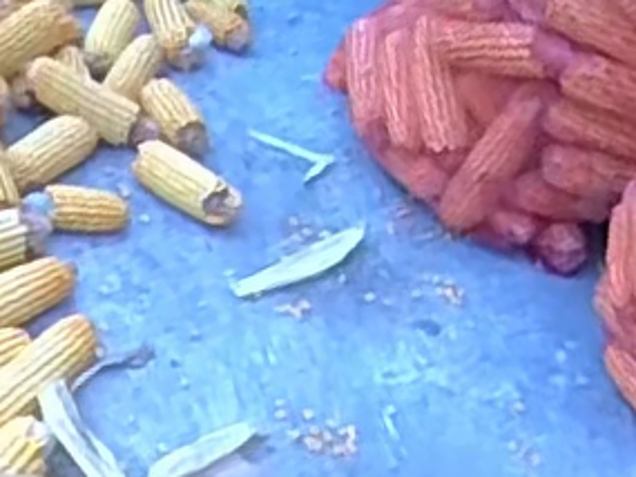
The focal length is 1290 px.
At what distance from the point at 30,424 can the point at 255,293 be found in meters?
0.289

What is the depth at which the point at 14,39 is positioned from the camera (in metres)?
1.325

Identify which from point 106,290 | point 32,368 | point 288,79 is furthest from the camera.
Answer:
point 288,79

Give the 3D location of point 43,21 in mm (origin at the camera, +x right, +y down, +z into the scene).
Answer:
(-291, -231, 1342)

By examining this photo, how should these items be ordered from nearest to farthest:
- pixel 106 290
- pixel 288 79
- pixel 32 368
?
pixel 32 368 < pixel 106 290 < pixel 288 79

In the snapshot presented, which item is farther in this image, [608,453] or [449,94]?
[449,94]

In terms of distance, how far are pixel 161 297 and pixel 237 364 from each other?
107 millimetres

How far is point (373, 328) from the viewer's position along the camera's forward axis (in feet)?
4.014

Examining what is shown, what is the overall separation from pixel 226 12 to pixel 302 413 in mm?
585

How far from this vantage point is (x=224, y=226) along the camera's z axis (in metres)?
1.284

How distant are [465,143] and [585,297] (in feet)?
0.616

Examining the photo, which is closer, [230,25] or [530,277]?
[530,277]

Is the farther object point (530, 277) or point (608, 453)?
point (530, 277)

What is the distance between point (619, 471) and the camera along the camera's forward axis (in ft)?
3.708

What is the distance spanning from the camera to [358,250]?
1291mm

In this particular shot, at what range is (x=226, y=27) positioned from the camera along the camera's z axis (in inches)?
59.65

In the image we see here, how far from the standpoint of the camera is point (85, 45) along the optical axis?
144.6 centimetres

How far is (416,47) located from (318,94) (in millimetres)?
207

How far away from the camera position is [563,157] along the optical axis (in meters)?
1.234

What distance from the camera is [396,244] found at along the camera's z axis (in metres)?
1.314

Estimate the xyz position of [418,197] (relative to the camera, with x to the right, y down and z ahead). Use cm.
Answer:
(10.1, -4.2, 132.3)

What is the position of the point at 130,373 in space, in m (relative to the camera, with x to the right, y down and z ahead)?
(-0.164, 0.118, 1.122)

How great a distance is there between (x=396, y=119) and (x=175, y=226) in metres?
0.248
